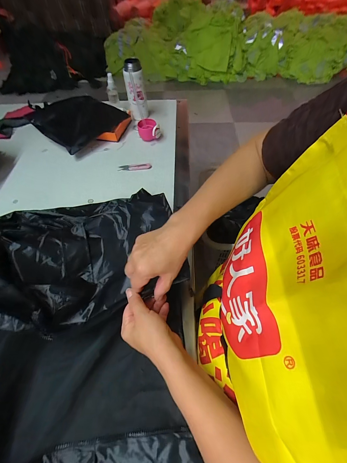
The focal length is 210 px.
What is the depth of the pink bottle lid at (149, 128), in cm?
75.6
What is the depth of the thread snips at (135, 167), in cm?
68.5
